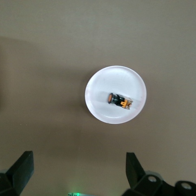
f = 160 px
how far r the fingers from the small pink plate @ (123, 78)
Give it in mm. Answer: 354
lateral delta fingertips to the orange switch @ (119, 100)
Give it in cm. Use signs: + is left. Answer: -9.6
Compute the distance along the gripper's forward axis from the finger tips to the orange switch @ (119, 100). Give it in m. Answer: 0.304
